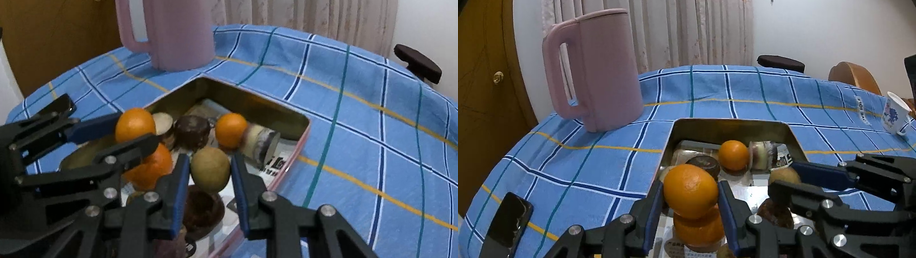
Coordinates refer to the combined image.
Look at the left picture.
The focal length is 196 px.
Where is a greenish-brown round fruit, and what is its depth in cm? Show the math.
Pixel: (210, 174)
Opposite edges: (206, 192), (213, 146)
Size in the image = √((213 - 206)² + (192 - 146)²) = 47 px
True size ≈ 2.9 cm
Distance from the camera = focal length · true size / size in the image = 196 · 2.9 / 47 = 12.1 cm
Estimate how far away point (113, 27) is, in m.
0.89
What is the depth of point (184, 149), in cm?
20.7
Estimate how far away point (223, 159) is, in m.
0.12
